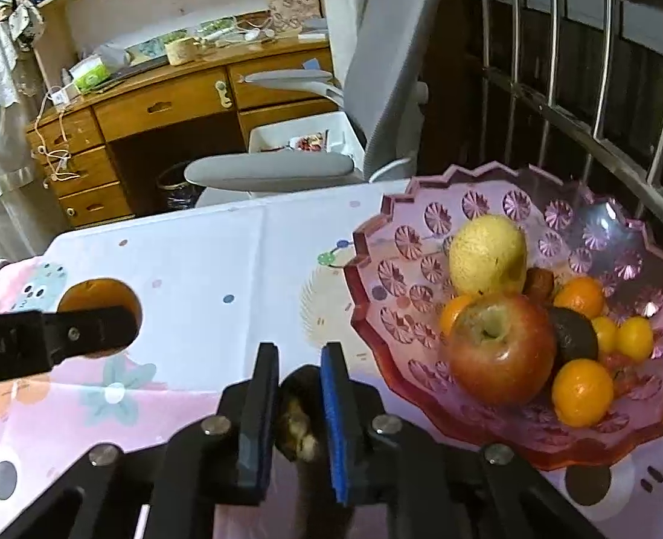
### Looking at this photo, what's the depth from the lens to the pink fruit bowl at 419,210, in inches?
roughly 12.1 in

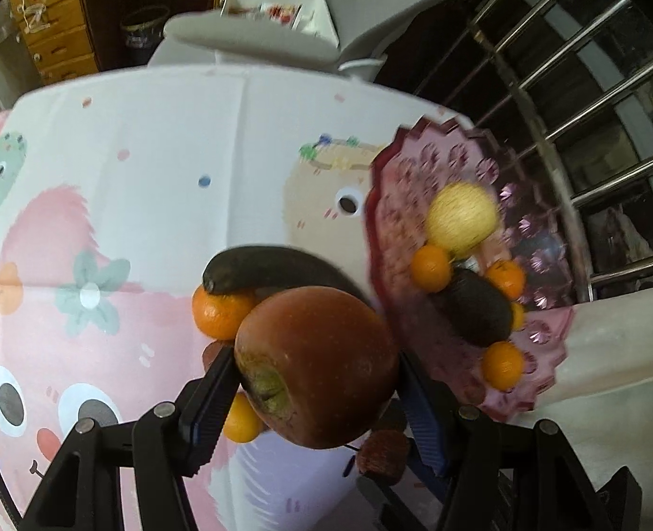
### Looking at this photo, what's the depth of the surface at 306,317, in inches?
roughly 3.6 in

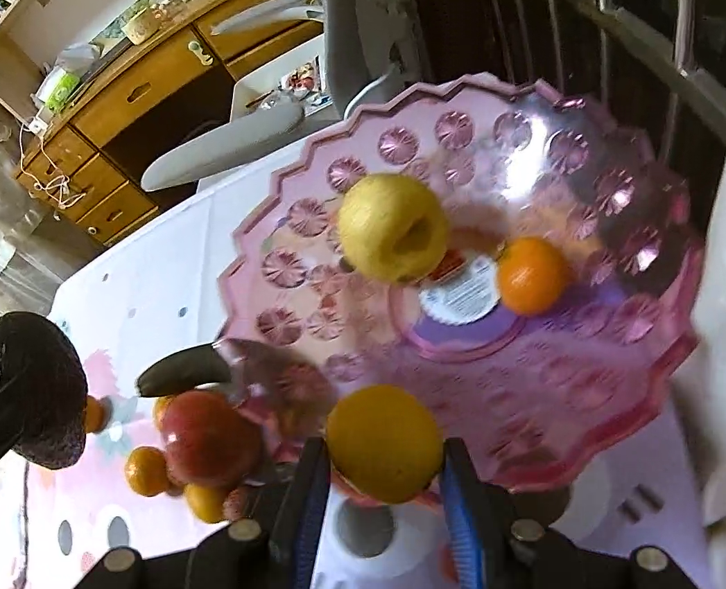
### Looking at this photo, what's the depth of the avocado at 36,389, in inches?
roughly 4.9 in

